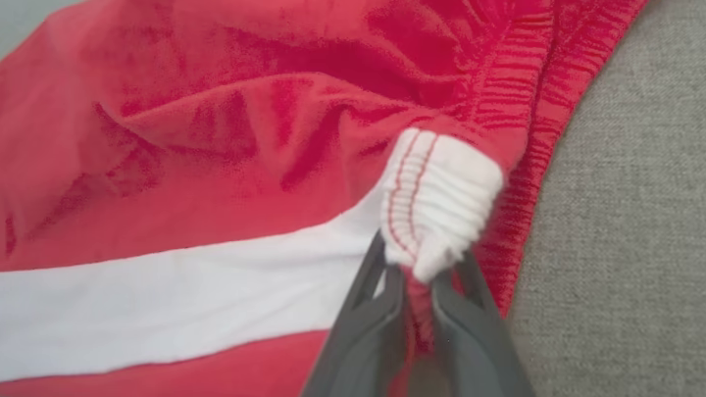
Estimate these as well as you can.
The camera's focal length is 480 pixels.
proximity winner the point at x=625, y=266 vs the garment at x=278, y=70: The point at x=625, y=266
